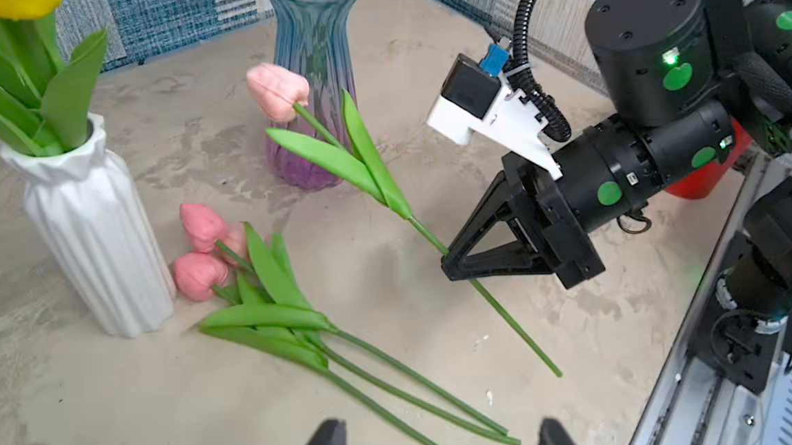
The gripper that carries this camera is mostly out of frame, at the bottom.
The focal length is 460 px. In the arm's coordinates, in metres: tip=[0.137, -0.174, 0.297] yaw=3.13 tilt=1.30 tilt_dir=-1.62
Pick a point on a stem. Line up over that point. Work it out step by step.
Stem: pixel (363, 398)
Going straight down, the gripper lands: below the image
Gap right in the image ≈ -0.027 m
Gap up in the image ≈ 0.128 m
Image right, in the arm's axes = (cos(yaw), sin(yaw)) = (cos(3.13), sin(3.13)) = (-1.000, 0.012)
Image up, in the arm's axes = (-sin(yaw), cos(yaw)) = (-0.012, -1.000)
Move = gap right × image right + gap up × image up = -0.027 × (-1.000, 0.012) + 0.128 × (-0.012, -1.000) = (0.025, -0.128) m
Goal = tip + move = (0.137, -0.174) + (0.025, -0.128) = (0.162, -0.302) m
Length of the move = √(0.025² + (-0.128)²) = 0.130 m
Lined up to begin with (within 0.02 m)? 0.130 ≥ 0.02, so no
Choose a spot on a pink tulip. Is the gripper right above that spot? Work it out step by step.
Pink tulip: pixel (276, 85)
Going straight down, the gripper lands: below the image
Gap right in the image ≈ -0.107 m
Gap up in the image ≈ 0.244 m
Image right, in the arm's axes = (cos(yaw), sin(yaw)) = (cos(3.13), sin(3.13)) = (-1.000, 0.012)
Image up, in the arm's axes = (-sin(yaw), cos(yaw)) = (-0.012, -1.000)
Move = gap right × image right + gap up × image up = -0.107 × (-1.000, 0.012) + 0.244 × (-0.012, -1.000) = (0.104, -0.245) m
Goal = tip + move = (0.137, -0.174) + (0.104, -0.245) = (0.241, -0.419) m
Length of the move = √(0.104² + (-0.245)²) = 0.266 m
Lined up (within 0.02 m)? 0.266 ≥ 0.02, so no
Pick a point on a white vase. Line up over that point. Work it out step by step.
White vase: pixel (83, 203)
Going straight down, the gripper lands: below the image
Gap right in the image ≈ -0.206 m
Gap up in the image ≈ 0.164 m
Image right, in the arm's axes = (cos(yaw), sin(yaw)) = (cos(3.13), sin(3.13)) = (-1.000, 0.012)
Image up, in the arm's axes = (-sin(yaw), cos(yaw)) = (-0.012, -1.000)
Move = gap right × image right + gap up × image up = -0.206 × (-1.000, 0.012) + 0.164 × (-0.012, -1.000) = (0.204, -0.166) m
Goal = tip + move = (0.137, -0.174) + (0.204, -0.166) = (0.341, -0.340) m
Length of the move = √(0.204² + (-0.166)²) = 0.263 m
Lined up to begin with (within 0.02 m)? 0.263 ≥ 0.02, so no
